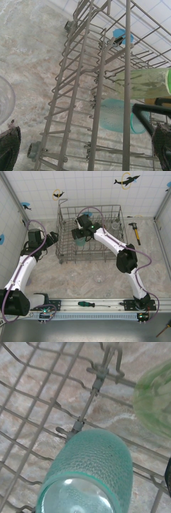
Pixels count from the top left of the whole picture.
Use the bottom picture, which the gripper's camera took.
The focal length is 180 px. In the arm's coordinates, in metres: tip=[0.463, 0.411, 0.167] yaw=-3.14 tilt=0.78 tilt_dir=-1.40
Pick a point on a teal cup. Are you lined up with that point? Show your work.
Teal cup: pixel (92, 470)
Spot straight below the gripper: (81, 467)
Gap right in the picture ≈ 0.007 m
Gap up in the picture ≈ -0.002 m
Picture right, in the arm's axes = (cos(yaw), sin(yaw)) = (cos(-3.14), sin(-3.14)) = (-1.000, -0.002)
Picture up, in the arm's axes = (-sin(yaw), cos(yaw)) = (0.002, -1.000)
Move = gap right × picture right + gap up × picture up = 0.007 × (-1.000, -0.002) + (-0.002) × (0.002, -1.000) = (-0.007, 0.002) m
Goal = tip + move = (0.463, 0.411) + (-0.007, 0.002) = (0.456, 0.413) m
Length of the move = √((-0.007)² + 0.002²) = 0.007 m
Lined up (within 0.02 m)? 0.007 < 0.02, so yes
